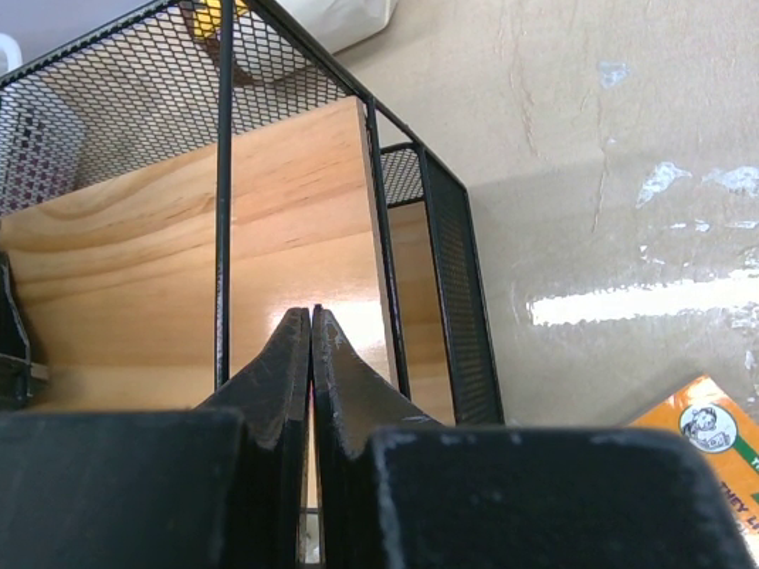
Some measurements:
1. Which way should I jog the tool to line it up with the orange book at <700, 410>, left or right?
Right.
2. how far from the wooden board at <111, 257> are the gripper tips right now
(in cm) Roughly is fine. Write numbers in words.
Fifteen centimetres.
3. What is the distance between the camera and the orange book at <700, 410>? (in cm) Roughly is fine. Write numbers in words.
Twenty-seven centimetres.
